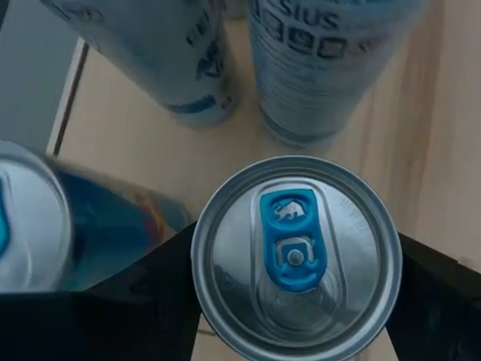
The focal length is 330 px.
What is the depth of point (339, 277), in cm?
7.8
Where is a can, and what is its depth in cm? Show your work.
Pixel: (296, 252)
Edge pixels: (192, 258), (401, 258)
Apparent size = 401 - 192 = 209 px
True size ≈ 5.1 cm
Depth = focal length × true size / apparent size = 330 × 5.1 / 209 = 8.1 cm
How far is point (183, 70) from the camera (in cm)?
14.4
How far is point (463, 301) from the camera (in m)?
0.061
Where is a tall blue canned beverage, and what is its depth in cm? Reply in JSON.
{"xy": [159, 36], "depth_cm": 11.5}
